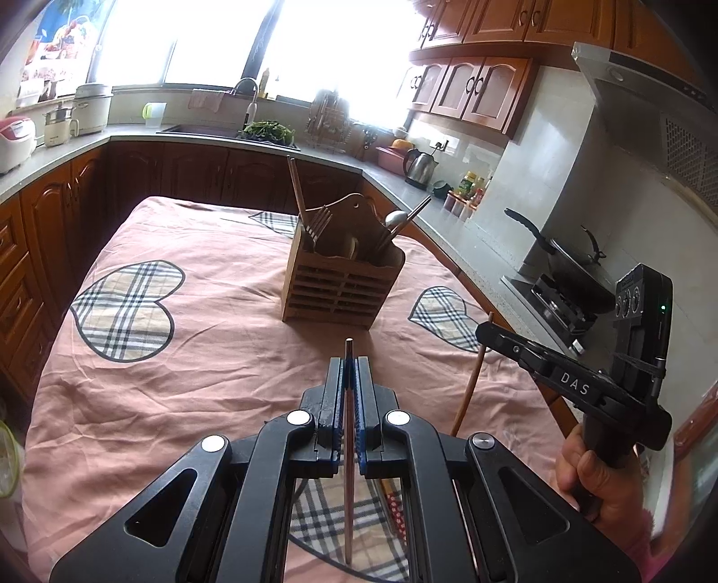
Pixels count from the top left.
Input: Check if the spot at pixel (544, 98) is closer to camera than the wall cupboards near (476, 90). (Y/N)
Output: Y
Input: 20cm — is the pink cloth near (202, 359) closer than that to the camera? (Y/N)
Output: N
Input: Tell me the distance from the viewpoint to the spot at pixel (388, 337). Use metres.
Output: roughly 0.436m
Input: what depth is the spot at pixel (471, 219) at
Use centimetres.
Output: roughly 109.8cm
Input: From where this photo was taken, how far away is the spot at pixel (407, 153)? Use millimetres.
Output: roughly 1500mm
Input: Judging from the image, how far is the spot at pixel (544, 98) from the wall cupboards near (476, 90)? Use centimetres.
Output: roughly 37.9cm
